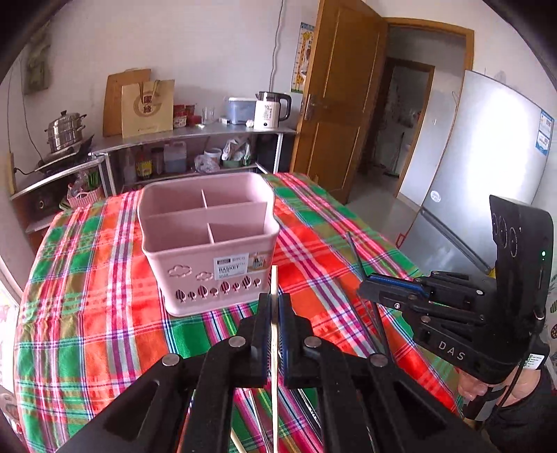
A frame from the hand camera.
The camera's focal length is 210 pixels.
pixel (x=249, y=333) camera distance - 0.087 m
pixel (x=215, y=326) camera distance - 0.244 m
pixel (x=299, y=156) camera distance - 1.352 m
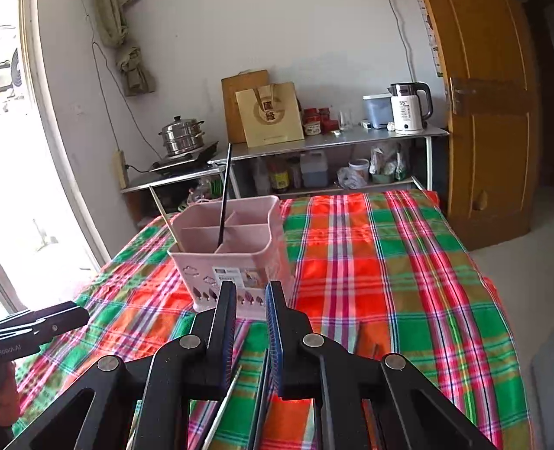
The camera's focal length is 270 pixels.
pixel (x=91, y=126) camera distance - 1.190 m
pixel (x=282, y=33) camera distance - 1.317 m
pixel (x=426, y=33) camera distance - 1.133 m
